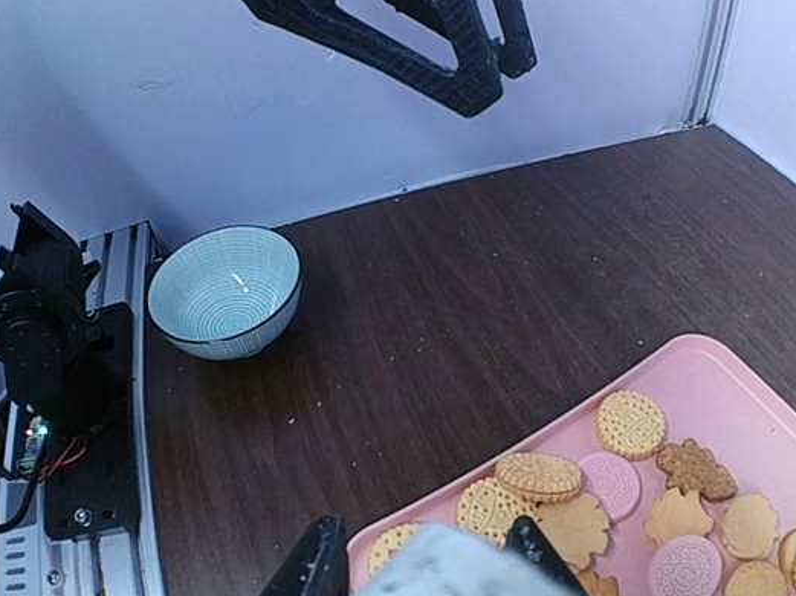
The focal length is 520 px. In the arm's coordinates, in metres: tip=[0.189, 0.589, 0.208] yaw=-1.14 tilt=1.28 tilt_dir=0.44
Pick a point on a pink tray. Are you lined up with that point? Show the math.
Pink tray: pixel (715, 402)
Spot straight below the gripper: below the image
Gap right in the image ≈ 0.198 m
Gap up in the image ≈ 0.137 m
Image right, in the arm's axes = (cos(yaw), sin(yaw)) = (cos(-1.14), sin(-1.14)) = (0.418, -0.909)
Image up, in the arm's axes = (-sin(yaw), cos(yaw)) = (0.909, 0.418)
Move = gap right × image right + gap up × image up = 0.198 × (0.418, -0.909) + 0.137 × (0.909, 0.418) = (0.207, -0.123) m
Target = tip + move = (0.189, 0.589) + (0.207, -0.123) = (0.396, 0.466) m
Distance to move = √(0.207² + (-0.123)²) = 0.241 m
Lined up (within 0.02 m)? 0.241 ≥ 0.02, so no
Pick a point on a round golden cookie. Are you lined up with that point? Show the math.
Round golden cookie: pixel (630, 425)
Spot straight below the gripper: below the image
Gap right in the image ≈ 0.125 m
Gap up in the image ≈ 0.122 m
Image right, in the arm's axes = (cos(yaw), sin(yaw)) = (cos(-1.14), sin(-1.14)) = (0.418, -0.909)
Image up, in the arm's axes = (-sin(yaw), cos(yaw)) = (0.909, 0.418)
Move = gap right × image right + gap up × image up = 0.125 × (0.418, -0.909) + 0.122 × (0.909, 0.418) = (0.163, -0.063) m
Target = tip + move = (0.189, 0.589) + (0.163, -0.063) = (0.352, 0.526) m
Distance to move = √(0.163² + (-0.063)²) = 0.175 m
Lined up (within 0.02 m)? 0.175 ≥ 0.02, so no
